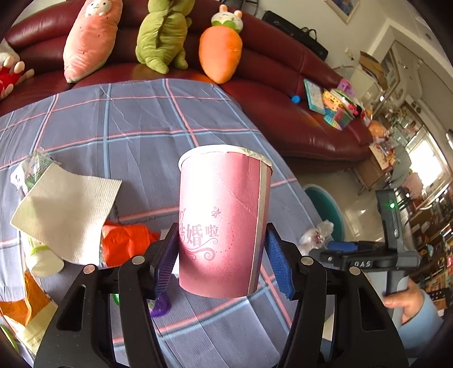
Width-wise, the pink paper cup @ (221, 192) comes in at 2.1 inches.
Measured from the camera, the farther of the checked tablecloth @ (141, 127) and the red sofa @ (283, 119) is the red sofa.
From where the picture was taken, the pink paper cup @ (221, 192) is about 3.7 inches away.
